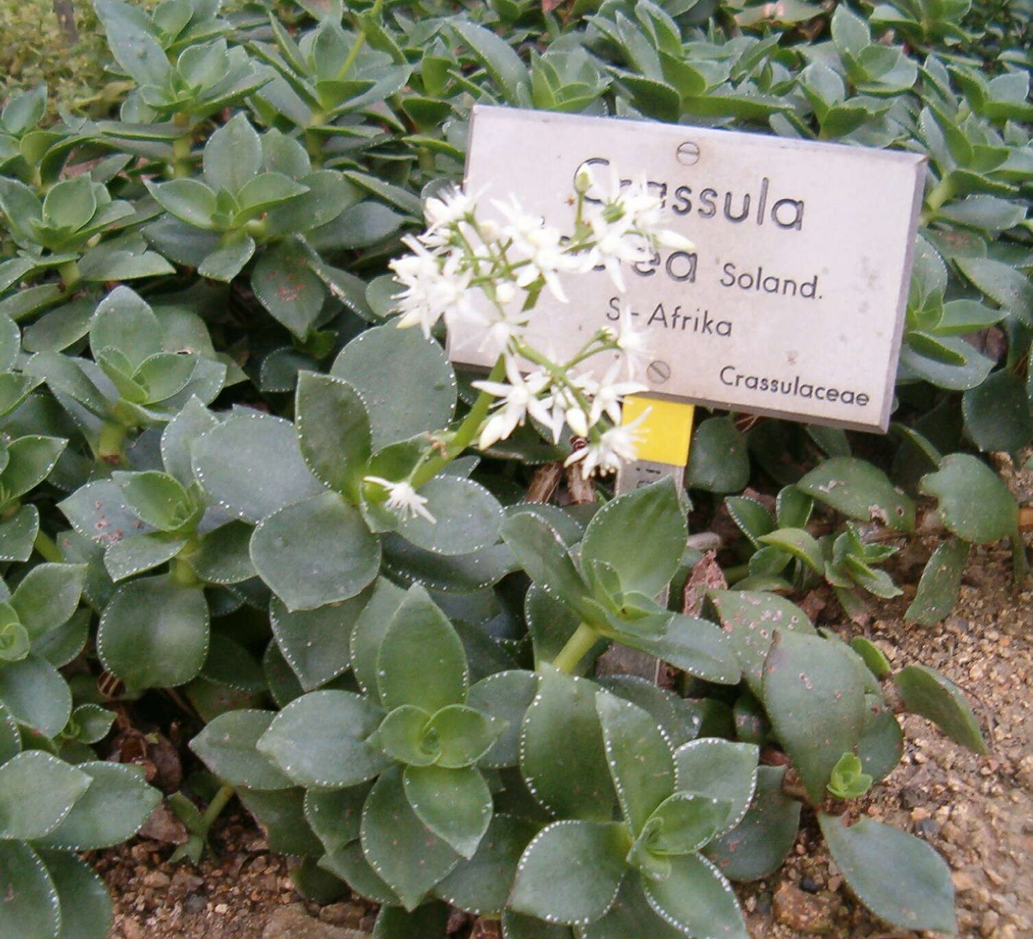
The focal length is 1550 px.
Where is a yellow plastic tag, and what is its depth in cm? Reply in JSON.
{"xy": [661, 428], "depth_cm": 41.9}
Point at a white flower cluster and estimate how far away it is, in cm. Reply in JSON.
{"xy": [509, 294], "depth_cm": 31.4}
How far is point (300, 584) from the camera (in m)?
0.351
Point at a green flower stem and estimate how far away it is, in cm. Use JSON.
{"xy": [459, 434], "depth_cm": 34.2}
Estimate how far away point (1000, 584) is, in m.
0.463
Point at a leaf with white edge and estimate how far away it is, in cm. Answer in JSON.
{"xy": [813, 705], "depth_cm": 37.4}
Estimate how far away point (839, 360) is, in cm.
41.0
